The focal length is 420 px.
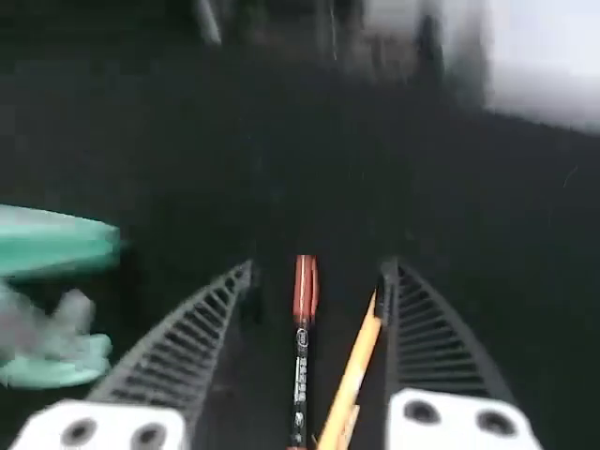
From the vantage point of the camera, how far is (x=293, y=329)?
0.271 meters

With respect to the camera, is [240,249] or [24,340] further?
[240,249]

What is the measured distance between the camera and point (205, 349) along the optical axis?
3.82 inches

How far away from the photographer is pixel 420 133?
360 mm

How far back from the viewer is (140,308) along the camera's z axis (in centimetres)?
26.5

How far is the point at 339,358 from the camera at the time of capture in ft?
0.871

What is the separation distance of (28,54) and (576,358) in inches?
18.70

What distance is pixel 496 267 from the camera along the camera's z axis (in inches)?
12.16

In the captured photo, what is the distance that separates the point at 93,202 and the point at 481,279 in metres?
0.277

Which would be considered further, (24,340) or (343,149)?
(343,149)

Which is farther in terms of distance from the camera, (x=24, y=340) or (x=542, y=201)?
(x=542, y=201)

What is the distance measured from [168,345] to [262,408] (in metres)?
0.171

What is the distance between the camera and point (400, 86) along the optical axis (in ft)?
1.259

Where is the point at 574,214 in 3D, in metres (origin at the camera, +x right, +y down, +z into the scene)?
(0.222, -0.004, 0.339)

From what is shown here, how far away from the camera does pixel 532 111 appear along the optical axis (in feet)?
1.274

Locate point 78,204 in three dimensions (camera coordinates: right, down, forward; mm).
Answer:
(-149, -10, 294)

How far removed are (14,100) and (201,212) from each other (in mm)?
176

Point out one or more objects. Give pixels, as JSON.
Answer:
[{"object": "pale glare", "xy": [543, 47]}]
